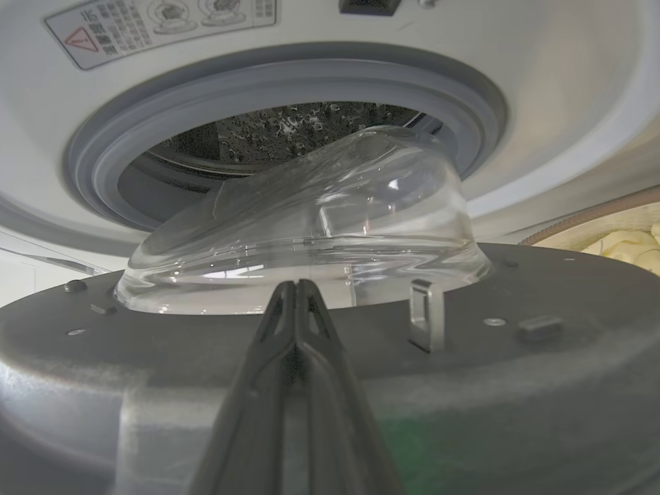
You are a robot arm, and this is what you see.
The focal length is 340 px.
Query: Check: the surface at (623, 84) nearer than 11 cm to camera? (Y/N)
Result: N.
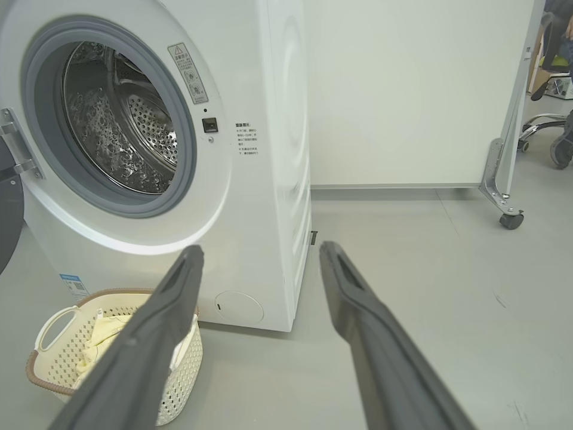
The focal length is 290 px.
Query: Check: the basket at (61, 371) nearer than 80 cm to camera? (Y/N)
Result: Y.
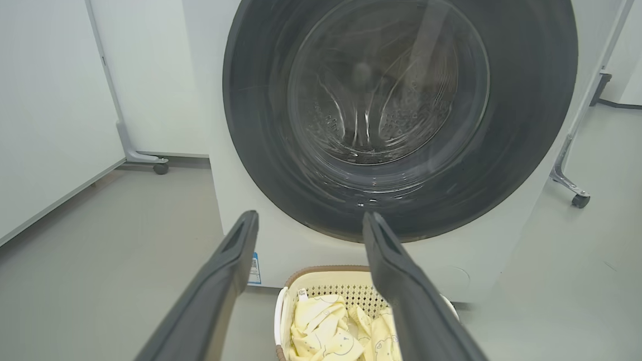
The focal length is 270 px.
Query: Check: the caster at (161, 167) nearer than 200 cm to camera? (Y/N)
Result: Y.
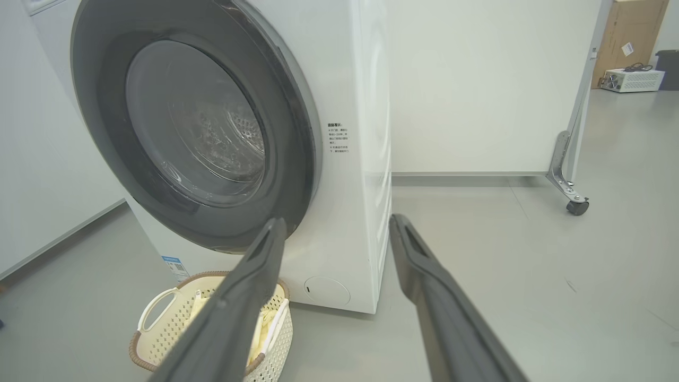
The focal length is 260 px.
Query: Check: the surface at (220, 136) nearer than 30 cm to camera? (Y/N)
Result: N.
